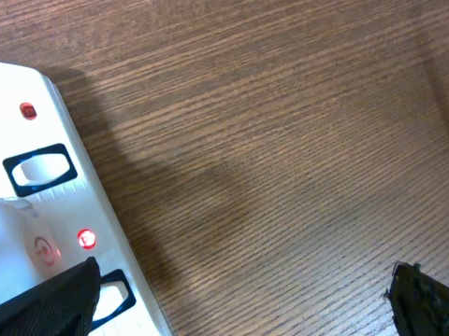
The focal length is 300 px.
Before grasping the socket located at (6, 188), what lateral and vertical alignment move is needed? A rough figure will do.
left by 3 inches, up by 1 inch
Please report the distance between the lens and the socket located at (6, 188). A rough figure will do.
4 inches
